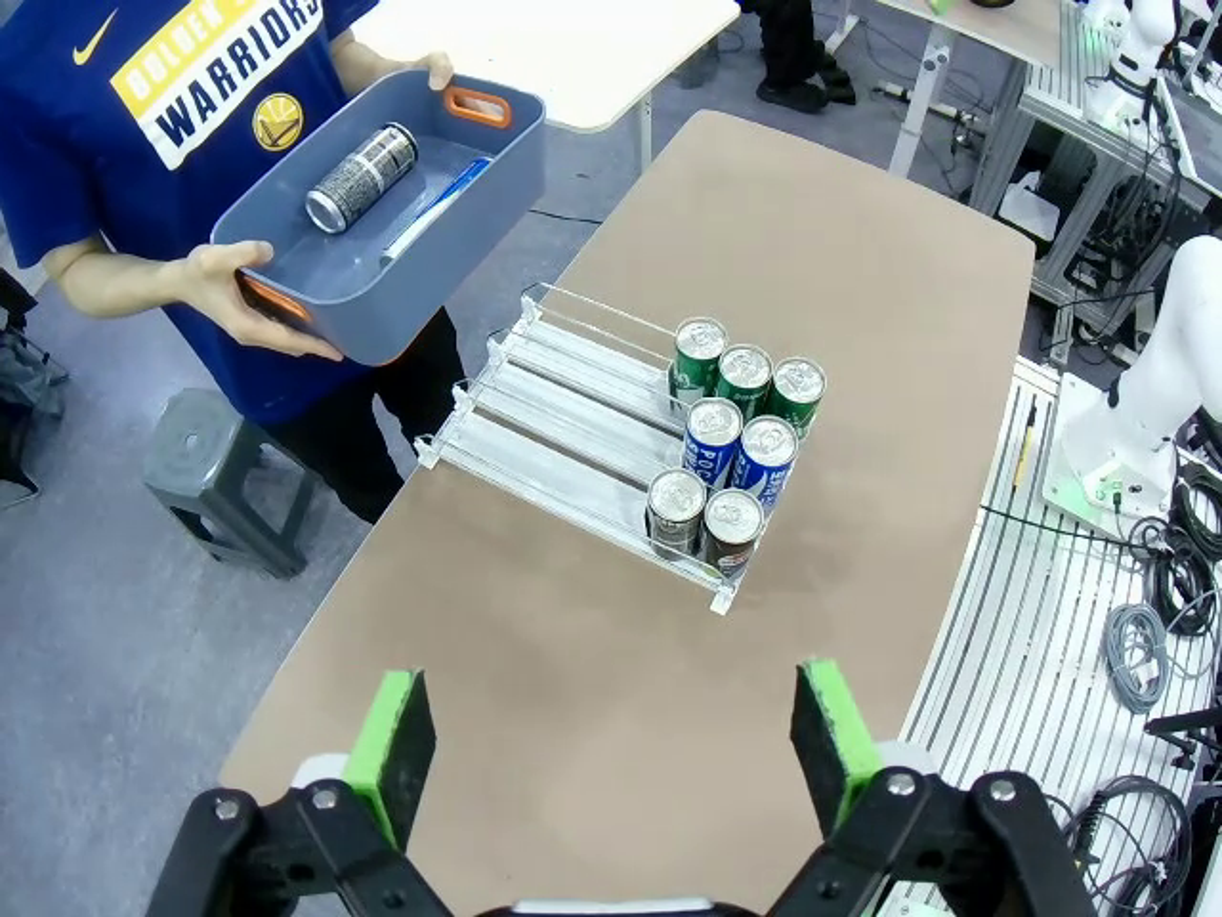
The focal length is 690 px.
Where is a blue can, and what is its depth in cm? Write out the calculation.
Position in the image: (770, 438)
Edge pixels: (737, 452), (790, 470)
Span in pixels = sqrt((790 - 737)^2 + (470 - 452)^2) = 56 px
Physical span: about 5.1 cm
Distance from the camera = focal length * physical span / span in pixels = 690 * 5.1 / 56 = 62.8 cm
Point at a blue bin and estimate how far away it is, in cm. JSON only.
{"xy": [371, 295], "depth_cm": 48.9}
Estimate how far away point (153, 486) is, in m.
1.295
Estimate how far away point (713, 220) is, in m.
0.914
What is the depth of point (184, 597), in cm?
159.7
